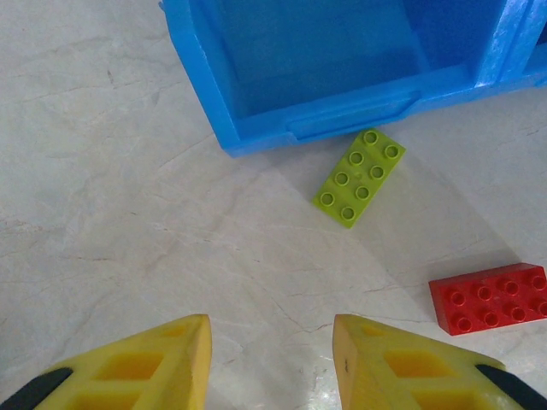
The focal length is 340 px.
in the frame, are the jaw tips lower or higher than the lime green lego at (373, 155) Lower
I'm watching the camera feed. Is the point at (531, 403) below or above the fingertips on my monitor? Below
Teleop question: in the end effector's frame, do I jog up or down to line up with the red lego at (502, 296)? Down
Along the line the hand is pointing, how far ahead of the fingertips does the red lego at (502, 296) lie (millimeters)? Approximately 91 millimeters
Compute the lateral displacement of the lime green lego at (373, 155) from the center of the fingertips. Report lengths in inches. Right: 2.6 inches
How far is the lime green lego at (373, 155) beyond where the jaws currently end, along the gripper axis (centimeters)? Approximately 14.1 centimeters
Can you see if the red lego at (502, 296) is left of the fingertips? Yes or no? No
